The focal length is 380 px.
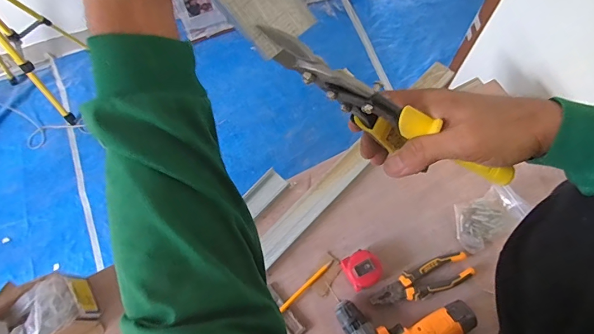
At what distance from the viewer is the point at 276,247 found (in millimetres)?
720

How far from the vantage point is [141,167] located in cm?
25.0

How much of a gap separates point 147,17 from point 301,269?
0.556 meters

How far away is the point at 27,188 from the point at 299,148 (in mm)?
1074

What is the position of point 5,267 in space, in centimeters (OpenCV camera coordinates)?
(-104.1, 36.1, 136.3)

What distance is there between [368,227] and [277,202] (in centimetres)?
18.6

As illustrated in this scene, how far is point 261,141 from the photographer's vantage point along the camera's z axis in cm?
161.1

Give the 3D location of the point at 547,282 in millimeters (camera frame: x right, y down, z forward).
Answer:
(246, 113, 373)

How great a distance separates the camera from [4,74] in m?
1.652

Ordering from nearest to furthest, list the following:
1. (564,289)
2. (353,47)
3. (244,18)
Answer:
(244,18), (564,289), (353,47)

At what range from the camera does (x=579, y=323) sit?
13.97 inches

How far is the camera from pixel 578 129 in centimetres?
28.1

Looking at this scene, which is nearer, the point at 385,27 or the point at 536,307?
the point at 536,307

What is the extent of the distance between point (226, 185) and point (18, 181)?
1.579 meters

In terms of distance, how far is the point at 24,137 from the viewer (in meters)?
1.552

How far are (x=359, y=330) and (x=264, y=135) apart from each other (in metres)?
1.093

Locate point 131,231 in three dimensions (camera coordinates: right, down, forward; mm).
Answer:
(-109, 42, 250)

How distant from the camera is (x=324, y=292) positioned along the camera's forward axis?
2.258 ft

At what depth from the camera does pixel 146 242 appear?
0.816ft

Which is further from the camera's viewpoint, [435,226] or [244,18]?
[435,226]

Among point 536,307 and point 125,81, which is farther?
point 536,307

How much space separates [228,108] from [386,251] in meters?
1.075

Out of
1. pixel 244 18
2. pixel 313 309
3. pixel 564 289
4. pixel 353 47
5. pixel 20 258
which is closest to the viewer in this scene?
pixel 244 18
